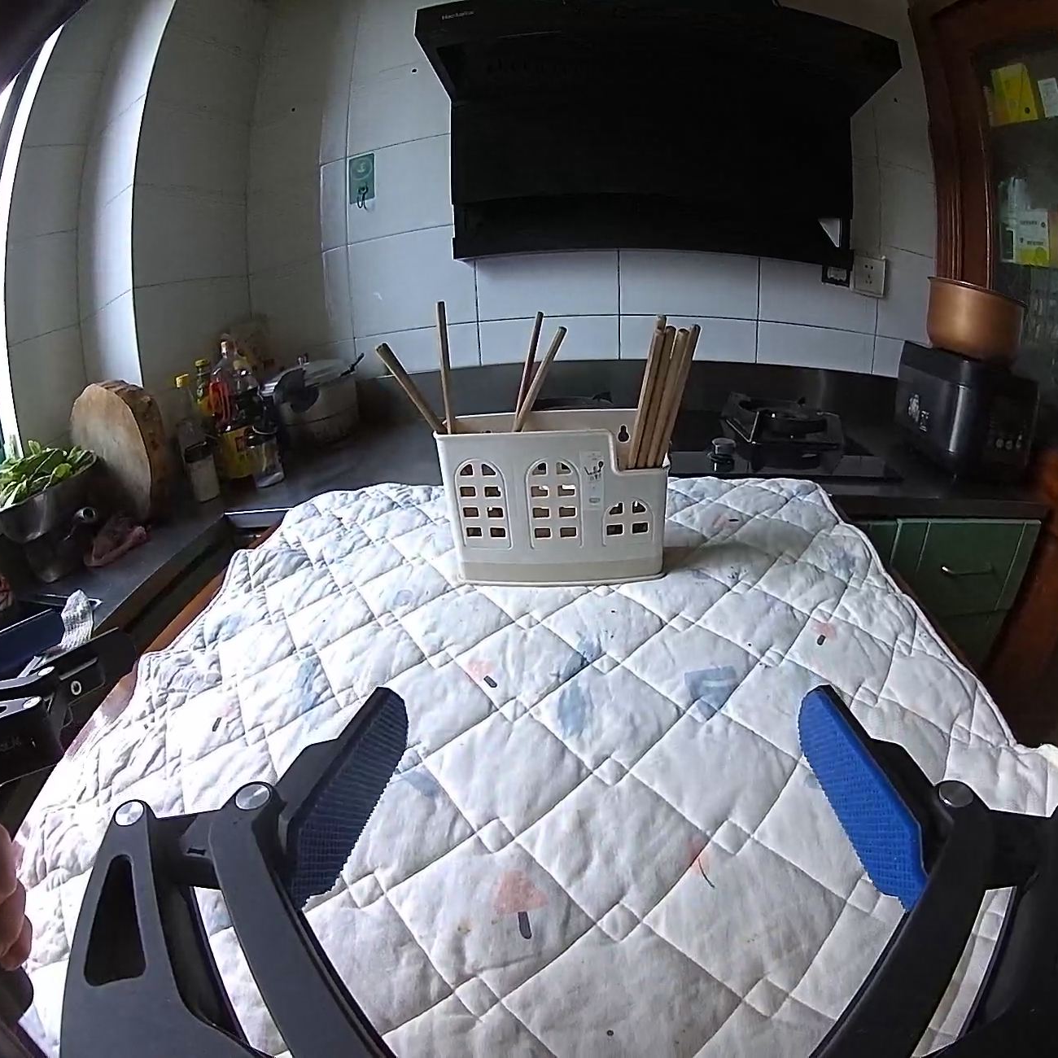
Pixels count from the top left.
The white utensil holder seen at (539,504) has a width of 19 cm.
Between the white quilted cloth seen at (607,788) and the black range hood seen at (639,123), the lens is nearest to the white quilted cloth.
